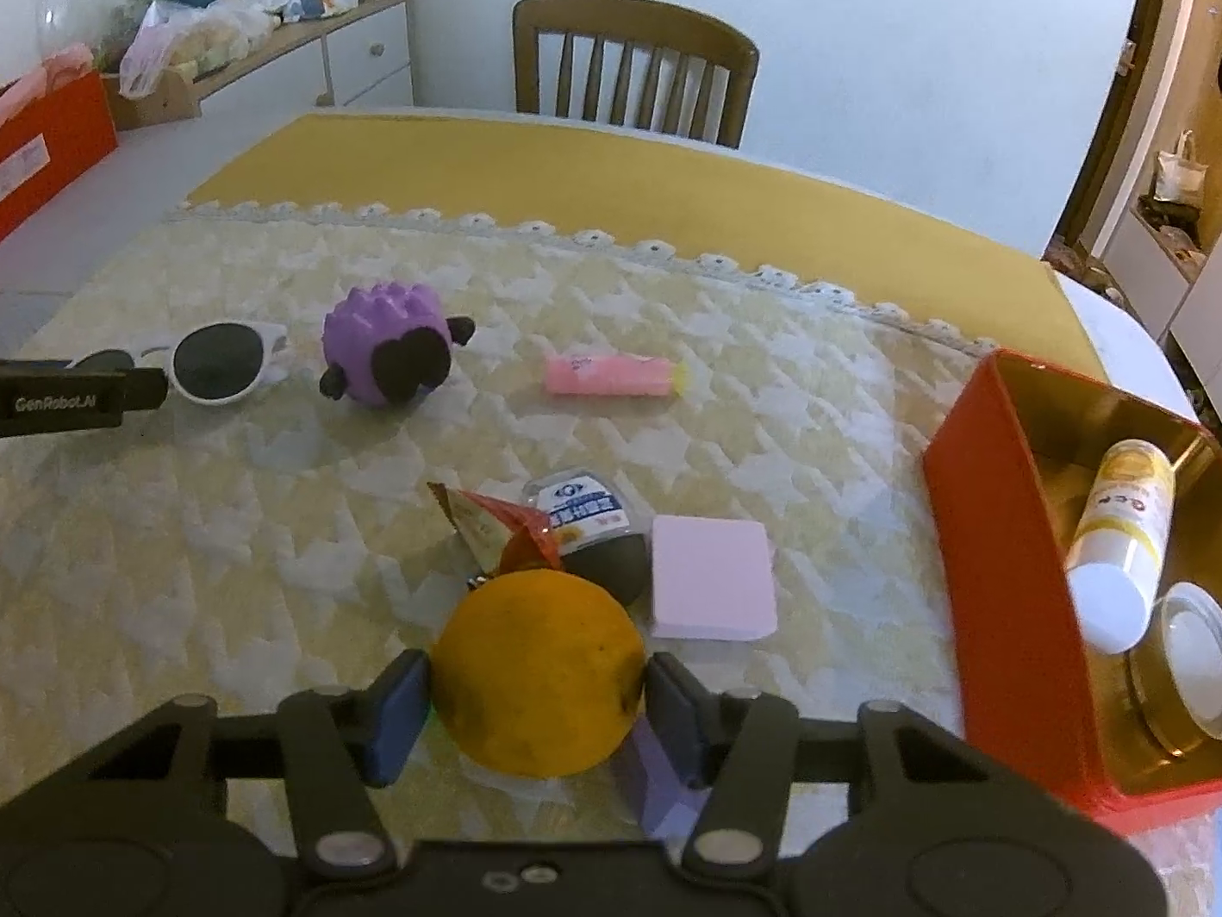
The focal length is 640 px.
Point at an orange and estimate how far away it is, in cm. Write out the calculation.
Pixel: (539, 676)
Opposite edges: (430, 658), (641, 689)
Size in pixels = √((641 - 430)² + (689 - 658)²) = 213 px
Physical size ≈ 4.4 cm
Depth = focal length · physical size / size in pixels = 640 · 4.4 / 213 = 13.2 cm
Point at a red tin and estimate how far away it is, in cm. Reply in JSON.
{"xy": [1004, 599], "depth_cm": 17.2}
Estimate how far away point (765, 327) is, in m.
0.294
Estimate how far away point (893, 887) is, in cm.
4.6
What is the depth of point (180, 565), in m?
0.212
